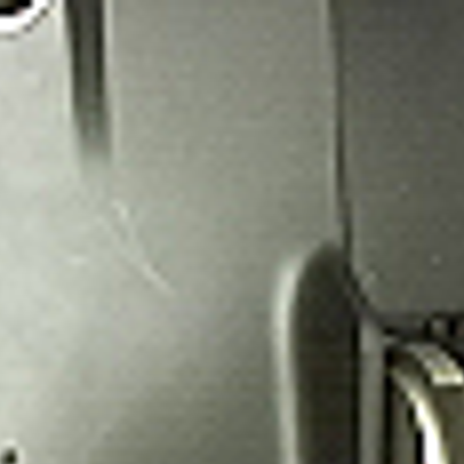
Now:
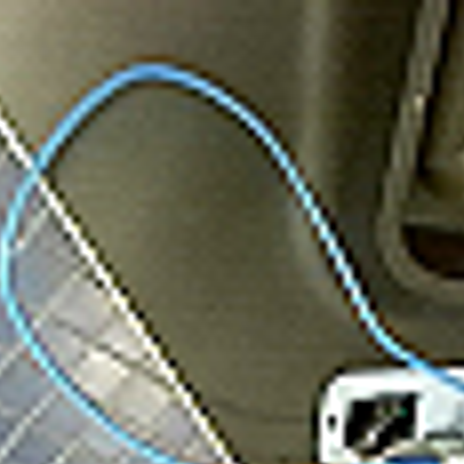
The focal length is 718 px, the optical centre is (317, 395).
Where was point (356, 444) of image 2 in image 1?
out of view
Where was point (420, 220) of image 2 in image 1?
out of view
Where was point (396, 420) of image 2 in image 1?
out of view
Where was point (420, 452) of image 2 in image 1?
out of view
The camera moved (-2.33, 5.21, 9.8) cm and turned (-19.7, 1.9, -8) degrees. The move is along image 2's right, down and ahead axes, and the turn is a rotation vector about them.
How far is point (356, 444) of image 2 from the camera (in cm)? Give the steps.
In image 1: out of view, so can't triangulate
Estimated depth ≈ 37.2 cm
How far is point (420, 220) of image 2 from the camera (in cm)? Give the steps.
In image 1: out of view, so can't triangulate
Estimated depth ≈ 37.5 cm
